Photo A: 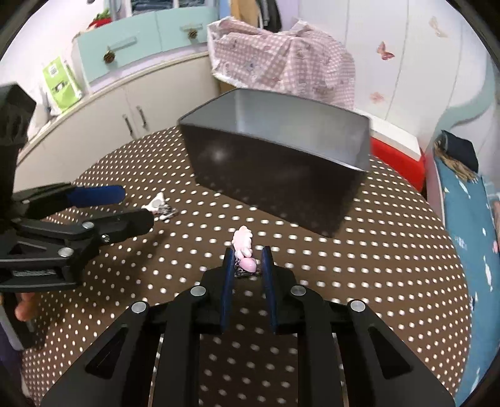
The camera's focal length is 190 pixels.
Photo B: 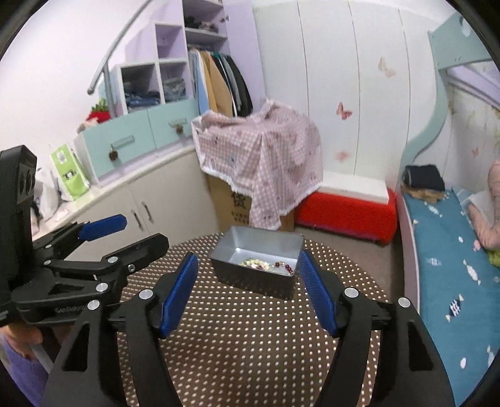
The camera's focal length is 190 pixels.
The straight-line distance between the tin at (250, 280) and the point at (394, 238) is 1.52 meters.
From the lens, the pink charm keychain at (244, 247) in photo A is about 0.12 meters away.
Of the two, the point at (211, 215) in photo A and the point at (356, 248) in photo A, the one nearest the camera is the point at (356, 248) in photo A.
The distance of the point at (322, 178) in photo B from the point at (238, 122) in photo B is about 0.70 meters.
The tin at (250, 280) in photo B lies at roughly 0.30 meters from the camera.
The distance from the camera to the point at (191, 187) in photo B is 1.13 meters.
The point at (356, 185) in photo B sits 1.23 meters from the camera.
